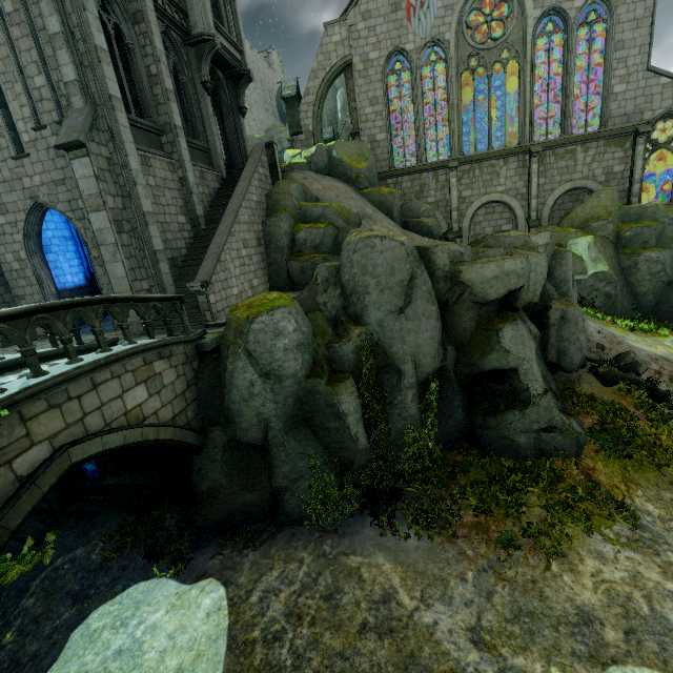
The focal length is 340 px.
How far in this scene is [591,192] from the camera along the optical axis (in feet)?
70.3

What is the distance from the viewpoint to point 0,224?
1271cm

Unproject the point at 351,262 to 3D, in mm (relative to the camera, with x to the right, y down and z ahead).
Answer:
(496, -2410, 10938)

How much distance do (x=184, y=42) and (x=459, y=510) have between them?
2213 cm

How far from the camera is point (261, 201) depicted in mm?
16125

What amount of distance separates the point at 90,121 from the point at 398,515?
15.1 meters

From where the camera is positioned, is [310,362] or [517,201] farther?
[517,201]

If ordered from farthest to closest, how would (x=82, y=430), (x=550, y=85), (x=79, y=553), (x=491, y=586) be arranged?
(x=550, y=85) → (x=79, y=553) → (x=491, y=586) → (x=82, y=430)

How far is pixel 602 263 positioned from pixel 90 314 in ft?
74.8

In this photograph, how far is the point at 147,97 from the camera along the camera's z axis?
13.0 meters

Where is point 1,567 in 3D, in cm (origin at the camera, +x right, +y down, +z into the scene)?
(-448, 309, 450)

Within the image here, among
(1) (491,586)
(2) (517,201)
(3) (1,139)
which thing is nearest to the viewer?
(1) (491,586)

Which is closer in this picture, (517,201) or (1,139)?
(1,139)

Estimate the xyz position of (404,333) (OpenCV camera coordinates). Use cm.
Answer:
(222, -9, 1103)

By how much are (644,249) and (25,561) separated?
26.6 m

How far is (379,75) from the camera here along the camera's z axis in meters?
21.9

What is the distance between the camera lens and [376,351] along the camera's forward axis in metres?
11.3

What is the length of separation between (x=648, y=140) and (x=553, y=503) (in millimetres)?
23696

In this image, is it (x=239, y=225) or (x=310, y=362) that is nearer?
(x=310, y=362)

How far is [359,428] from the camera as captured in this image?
10.1 m

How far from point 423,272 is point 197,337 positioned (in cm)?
720

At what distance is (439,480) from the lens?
1140cm

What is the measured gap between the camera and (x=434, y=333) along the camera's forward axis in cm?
1115
